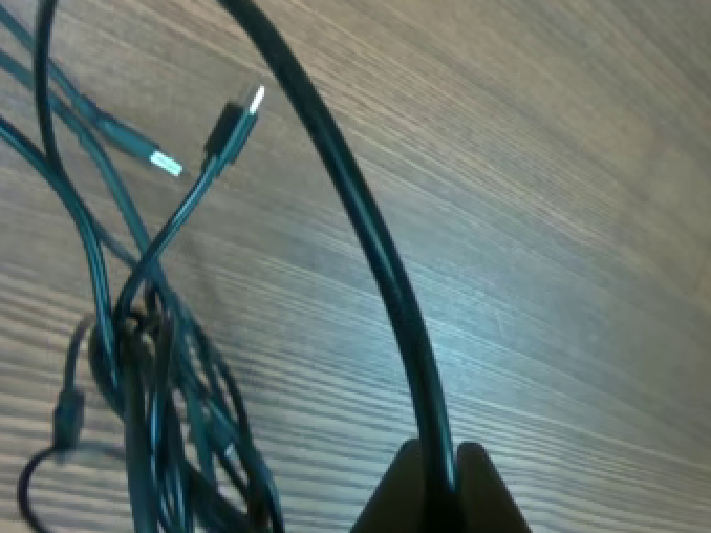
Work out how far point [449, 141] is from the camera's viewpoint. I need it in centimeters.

37.9

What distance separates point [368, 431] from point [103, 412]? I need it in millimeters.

137

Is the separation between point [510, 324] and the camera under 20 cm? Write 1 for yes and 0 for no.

0

